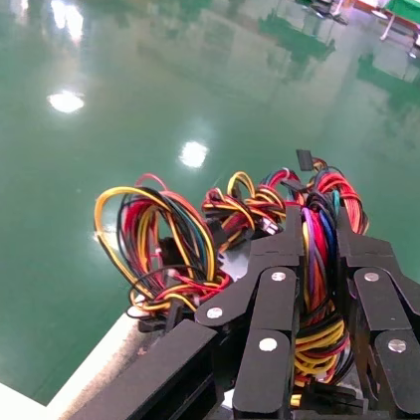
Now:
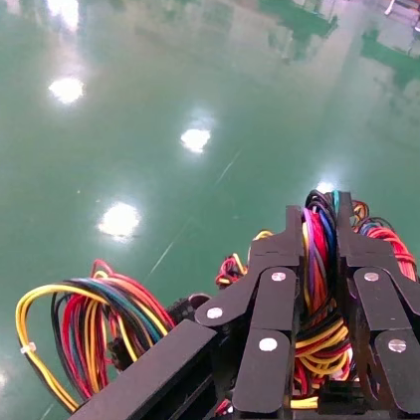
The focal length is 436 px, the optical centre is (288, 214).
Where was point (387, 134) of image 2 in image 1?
[379, 153]
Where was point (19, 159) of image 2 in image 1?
[21, 160]
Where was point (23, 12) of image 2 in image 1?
[30, 23]
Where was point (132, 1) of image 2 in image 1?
[136, 18]
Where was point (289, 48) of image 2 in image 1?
[287, 68]
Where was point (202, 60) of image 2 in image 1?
[202, 76]
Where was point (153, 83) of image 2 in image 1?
[154, 95]
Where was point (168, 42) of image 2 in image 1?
[170, 58]
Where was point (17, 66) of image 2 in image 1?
[24, 74]
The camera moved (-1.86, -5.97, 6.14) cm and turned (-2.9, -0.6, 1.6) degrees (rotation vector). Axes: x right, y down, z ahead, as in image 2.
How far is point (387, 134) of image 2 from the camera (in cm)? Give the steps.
In image 1: (379, 153)
Lens distortion: small
With the camera's turn undone = (379, 153) rotated by (2.9, 0.6, -1.6) degrees = (383, 128)
Disparity in y = 128 - 134 = -6 px, too small to triangulate
Depth ~ 287.2 cm
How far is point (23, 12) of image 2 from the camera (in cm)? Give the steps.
In image 1: (30, 23)
Lens distortion: small
With the camera's turn undone = (30, 23) rotated by (2.9, 0.6, -1.6) degrees = (25, 5)
Disparity in y = 5 - 12 = -7 px, too small to triangulate
Depth ~ 244.3 cm
